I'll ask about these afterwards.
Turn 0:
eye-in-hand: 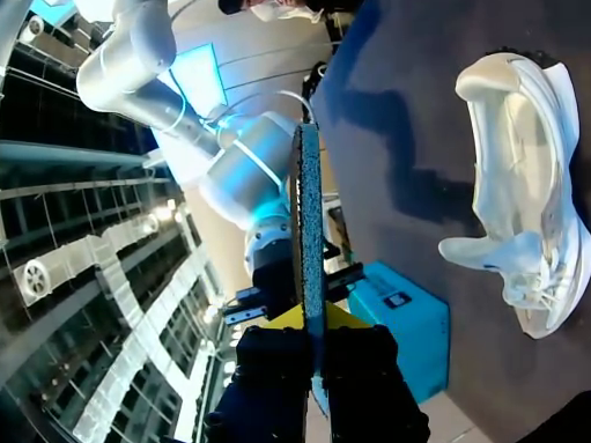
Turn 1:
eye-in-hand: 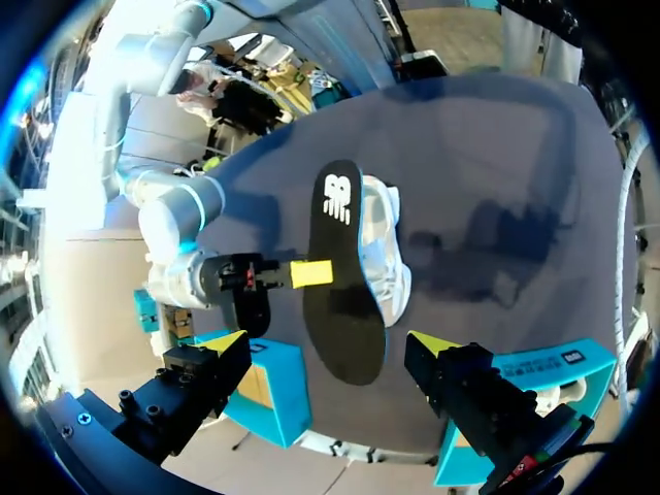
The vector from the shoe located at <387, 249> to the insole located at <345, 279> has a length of 0.144 metres.
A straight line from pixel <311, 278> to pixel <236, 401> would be 0.777 metres long.
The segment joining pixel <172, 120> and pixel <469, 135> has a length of 2.470 metres.
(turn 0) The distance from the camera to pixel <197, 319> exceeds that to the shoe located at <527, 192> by 5.862 metres.
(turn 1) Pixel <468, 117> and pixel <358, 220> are 0.399 metres apart.
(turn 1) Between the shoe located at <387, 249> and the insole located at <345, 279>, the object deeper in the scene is the shoe.
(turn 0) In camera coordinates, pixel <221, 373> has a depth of 5.503 metres.
